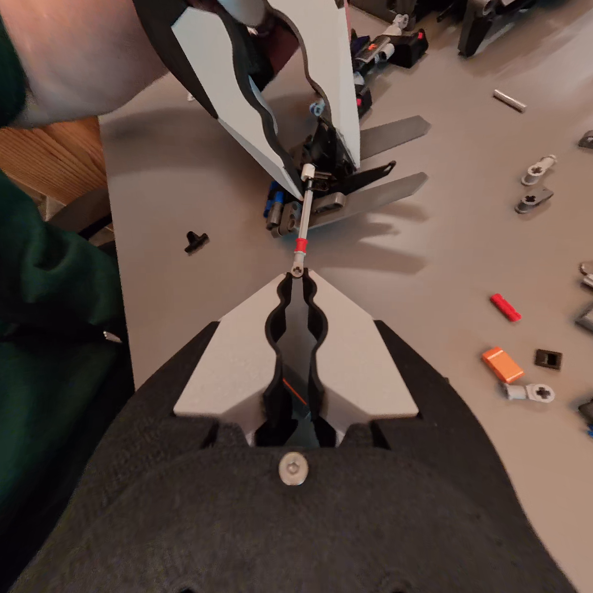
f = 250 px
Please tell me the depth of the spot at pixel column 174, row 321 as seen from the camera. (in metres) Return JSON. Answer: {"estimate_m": 0.206}
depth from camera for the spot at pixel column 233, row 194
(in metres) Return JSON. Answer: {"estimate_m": 0.226}
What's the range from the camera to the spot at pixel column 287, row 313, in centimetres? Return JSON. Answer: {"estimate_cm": 17.2}
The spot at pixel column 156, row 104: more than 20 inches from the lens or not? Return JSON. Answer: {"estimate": false}
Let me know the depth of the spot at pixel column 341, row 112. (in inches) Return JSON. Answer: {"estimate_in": 5.0}
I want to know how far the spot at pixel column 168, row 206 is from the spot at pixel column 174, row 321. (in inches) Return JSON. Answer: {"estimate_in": 5.0}
